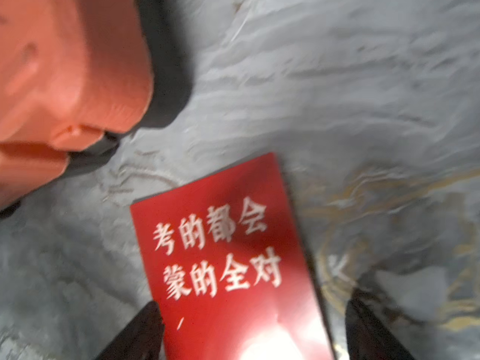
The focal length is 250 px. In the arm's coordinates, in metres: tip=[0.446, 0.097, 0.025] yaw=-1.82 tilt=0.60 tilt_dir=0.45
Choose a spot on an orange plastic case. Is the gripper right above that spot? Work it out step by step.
Orange plastic case: pixel (30, 65)
Spot straight below the gripper: (271, 297)
Offset right in the picture ≈ -0.060 m
Offset up in the picture ≈ 0.082 m
Picture right, in the arm's axes = (cos(yaw), sin(yaw)) = (cos(-1.82), sin(-1.82)) = (-0.247, -0.969)
Picture up, in the arm's axes = (-sin(yaw), cos(yaw)) = (0.969, -0.247)
Move = offset right × picture right + offset up × picture up = -0.060 × (-0.247, -0.969) + 0.082 × (0.969, -0.247) = (0.094, 0.038) m
New position = tip + move = (0.446, 0.097) + (0.094, 0.038) = (0.540, 0.135) m
Distance to move = √(0.094² + 0.038²) = 0.101 m
Lined up (within 0.02 m)? 0.101 ≥ 0.02, so no
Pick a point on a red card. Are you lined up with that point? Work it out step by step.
Red card: pixel (247, 344)
Spot straight below the gripper: (271, 297)
Offset right in the picture ≈ -0.013 m
Offset up in the picture ≈ -0.024 m
Picture right, in the arm's axes = (cos(yaw), sin(yaw)) = (cos(-1.82), sin(-1.82)) = (-0.247, -0.969)
Picture up, in the arm's axes = (-sin(yaw), cos(yaw)) = (0.969, -0.247)
Move = offset right × picture right + offset up × picture up = -0.013 × (-0.247, -0.969) + (-0.024) × (0.969, -0.247) = (-0.020, 0.019) m
New position = tip + move = (0.446, 0.097) + (-0.020, 0.019) = (0.426, 0.116) m
Distance to move = √((-0.020)² + 0.019²) = 0.028 m
Lined up (within 0.02 m)? 0.028 ≥ 0.02, so no
